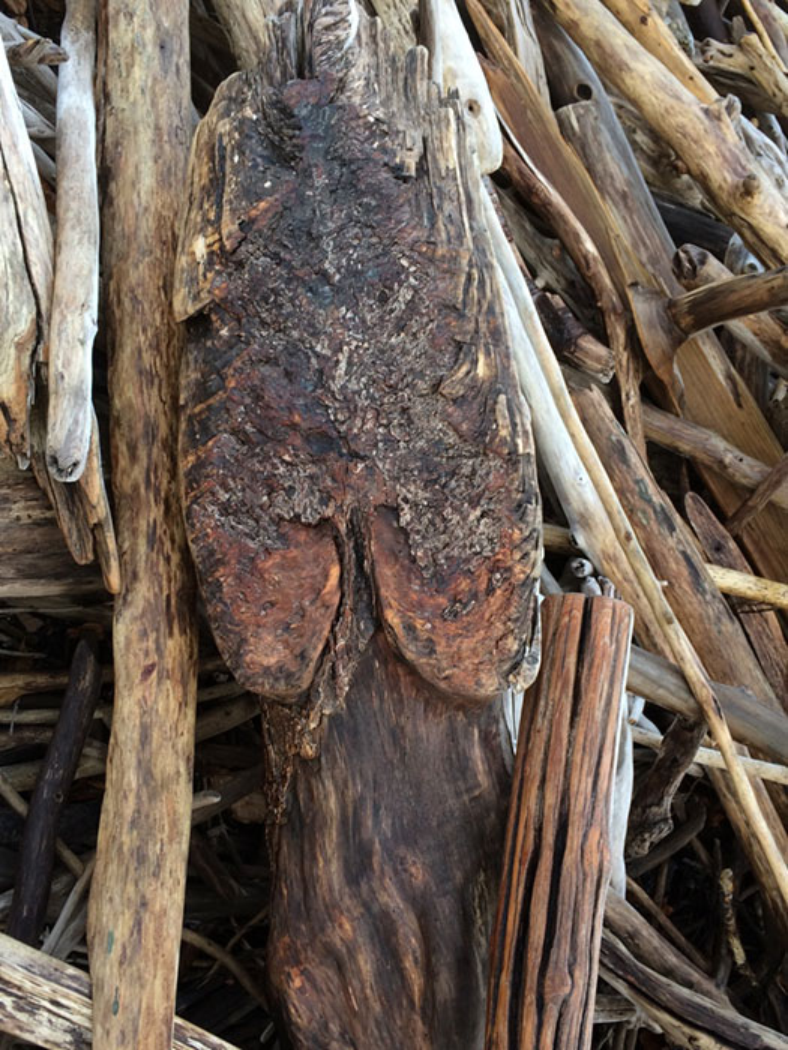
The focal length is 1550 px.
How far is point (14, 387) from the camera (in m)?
0.822
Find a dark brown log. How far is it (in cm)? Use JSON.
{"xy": [368, 404], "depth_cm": 82.1}
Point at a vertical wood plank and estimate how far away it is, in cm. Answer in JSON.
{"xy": [557, 833], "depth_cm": 84.5}
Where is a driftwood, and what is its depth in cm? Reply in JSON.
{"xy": [53, 795], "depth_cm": 95.3}
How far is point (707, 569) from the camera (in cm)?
109.9
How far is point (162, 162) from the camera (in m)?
0.952
